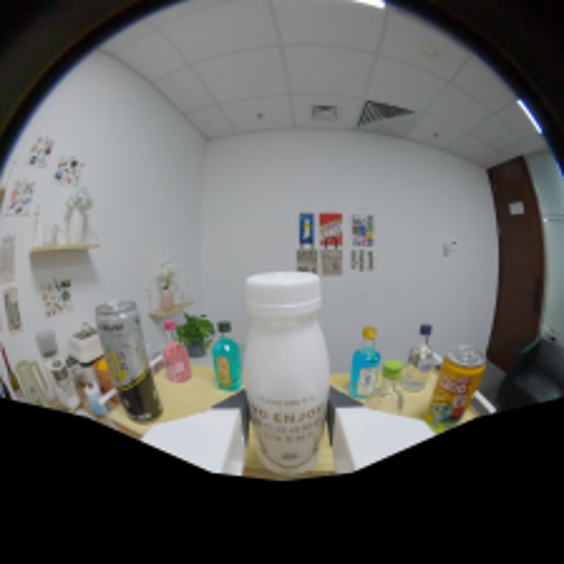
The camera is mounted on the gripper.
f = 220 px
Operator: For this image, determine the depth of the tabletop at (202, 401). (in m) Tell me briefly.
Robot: Along the camera's viewing axis, the tabletop at (202, 401) is 0.253 metres out.
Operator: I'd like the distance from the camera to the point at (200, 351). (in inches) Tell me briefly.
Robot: Seen from the camera, the point at (200, 351) lies at a depth of 54.0 inches.
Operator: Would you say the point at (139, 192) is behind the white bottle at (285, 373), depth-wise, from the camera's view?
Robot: yes
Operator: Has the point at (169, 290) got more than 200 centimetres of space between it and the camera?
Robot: no
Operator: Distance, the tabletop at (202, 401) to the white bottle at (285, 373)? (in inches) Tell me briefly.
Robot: Going straight from the tabletop at (202, 401) to the white bottle at (285, 373) covers 9.0 inches.
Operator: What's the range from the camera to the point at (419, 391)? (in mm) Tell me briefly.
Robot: The estimated depth of the point at (419, 391) from the camera is 243 millimetres.
